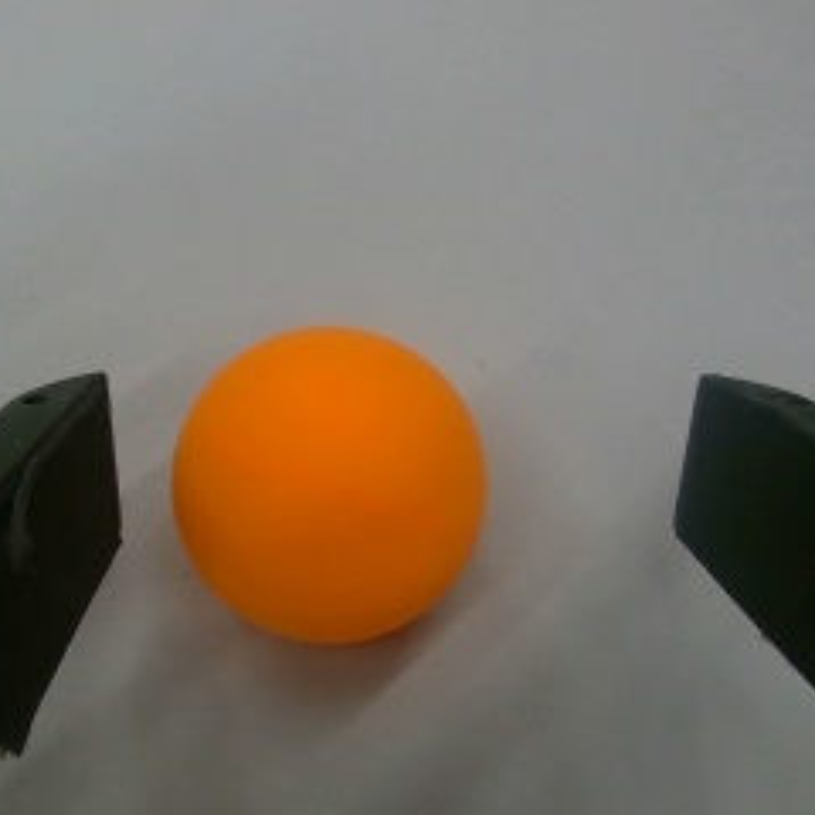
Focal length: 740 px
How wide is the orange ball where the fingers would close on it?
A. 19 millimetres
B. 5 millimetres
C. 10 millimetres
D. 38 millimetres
D

